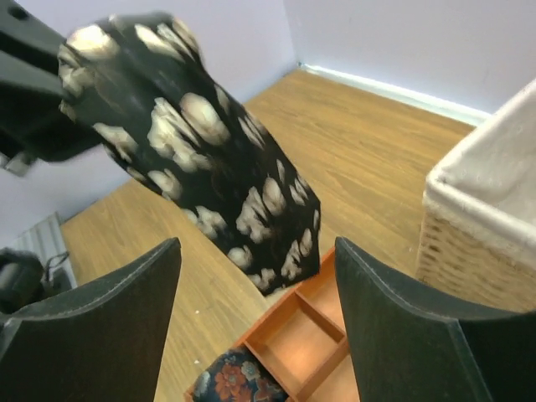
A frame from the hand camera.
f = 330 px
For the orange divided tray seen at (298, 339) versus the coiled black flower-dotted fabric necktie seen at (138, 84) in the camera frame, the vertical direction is down.
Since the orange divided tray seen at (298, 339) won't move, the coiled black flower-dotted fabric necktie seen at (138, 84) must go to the right in the image to meet it.
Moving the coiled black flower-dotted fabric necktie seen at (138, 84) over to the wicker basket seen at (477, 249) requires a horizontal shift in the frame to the right.
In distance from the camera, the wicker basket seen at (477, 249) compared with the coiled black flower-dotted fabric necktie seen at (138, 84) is farther.
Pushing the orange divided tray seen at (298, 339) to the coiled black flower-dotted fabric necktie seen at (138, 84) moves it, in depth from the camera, closer
